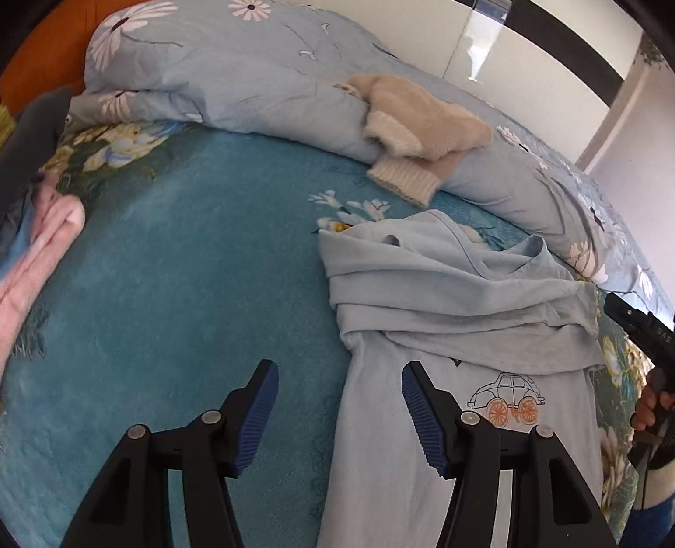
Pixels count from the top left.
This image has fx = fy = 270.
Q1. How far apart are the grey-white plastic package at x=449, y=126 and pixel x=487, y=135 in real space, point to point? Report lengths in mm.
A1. No grey-white plastic package in view, so I can't say.

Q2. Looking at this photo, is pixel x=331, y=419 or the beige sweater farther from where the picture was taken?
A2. the beige sweater

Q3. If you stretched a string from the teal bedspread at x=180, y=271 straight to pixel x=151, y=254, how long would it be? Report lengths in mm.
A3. about 40 mm

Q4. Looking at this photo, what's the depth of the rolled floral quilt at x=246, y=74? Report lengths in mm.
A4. about 304 mm

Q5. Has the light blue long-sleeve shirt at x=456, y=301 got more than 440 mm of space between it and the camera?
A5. no

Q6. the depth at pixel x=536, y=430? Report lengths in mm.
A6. about 58 mm

